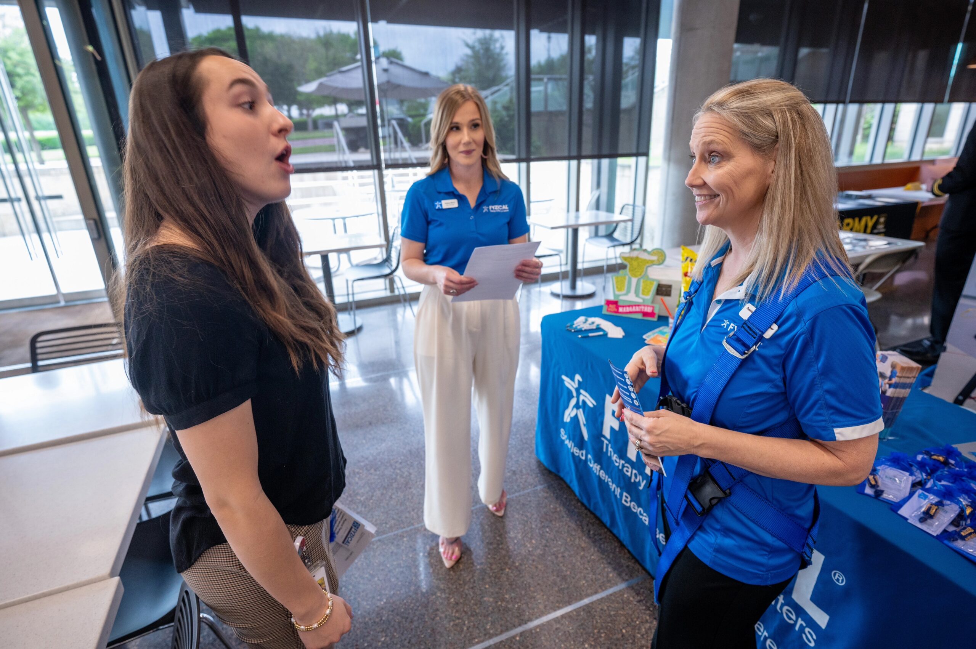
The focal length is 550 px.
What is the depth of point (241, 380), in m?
0.853
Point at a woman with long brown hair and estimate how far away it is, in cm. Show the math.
Pixel: (232, 346)
Edge pixels: (183, 54), (281, 644)
Span in the image = sqrt((281 - 183)^2 + (644 - 54)^2) = 598 px
True span: about 98.5 cm
Distance from the camera = focal length * true span / span in the image = 550 * 98.5 / 598 = 90.6 cm
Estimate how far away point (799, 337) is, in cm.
93.7
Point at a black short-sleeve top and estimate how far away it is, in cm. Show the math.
Pixel: (219, 378)
Edge pixels: (148, 252), (304, 524)
Span in the image = sqrt((304 - 148)^2 + (524 - 252)^2) = 314 px
True span: about 49.0 cm
Distance from the camera = focal length * true span / span in the image = 550 * 49.0 / 314 = 85.8 cm
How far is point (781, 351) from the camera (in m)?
0.962
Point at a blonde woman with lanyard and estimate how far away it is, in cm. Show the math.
Pixel: (755, 372)
Edge pixels: (727, 645), (786, 83)
Span in the image = sqrt((786 - 727)^2 + (645 - 83)^2) = 565 px
True span: about 105.6 cm
Distance from the camera = focal length * true span / span in the image = 550 * 105.6 / 565 = 102.8 cm
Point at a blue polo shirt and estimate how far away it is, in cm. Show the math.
Pixel: (778, 393)
Edge pixels: (740, 578), (807, 288)
Span in the image = sqrt((807 - 740)^2 + (578 - 288)^2) = 298 px
True span: about 53.5 cm
Distance from the camera = focal length * true span / span in the image = 550 * 53.5 / 298 = 98.7 cm
